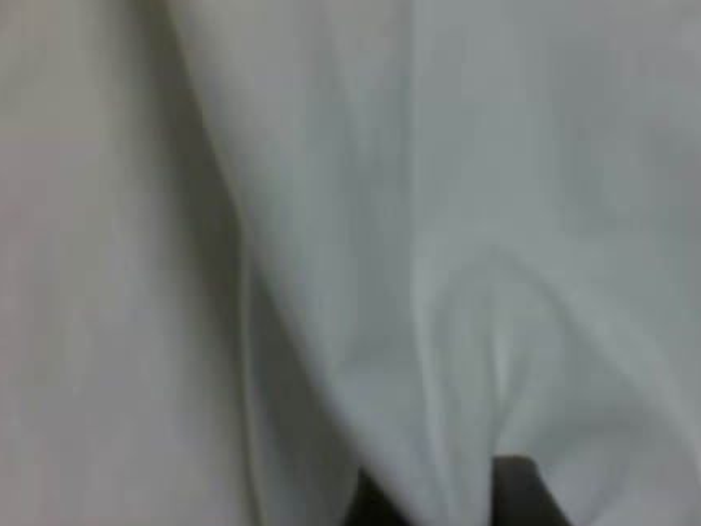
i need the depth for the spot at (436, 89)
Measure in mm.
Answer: about 158 millimetres
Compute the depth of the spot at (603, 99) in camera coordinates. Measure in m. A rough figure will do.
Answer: about 0.16 metres
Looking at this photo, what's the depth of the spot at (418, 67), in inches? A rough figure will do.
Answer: about 6 inches
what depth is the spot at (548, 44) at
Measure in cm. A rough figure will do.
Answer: about 16 centimetres
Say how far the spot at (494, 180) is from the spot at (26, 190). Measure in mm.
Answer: about 72 millimetres
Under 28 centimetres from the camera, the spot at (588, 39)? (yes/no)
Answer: yes
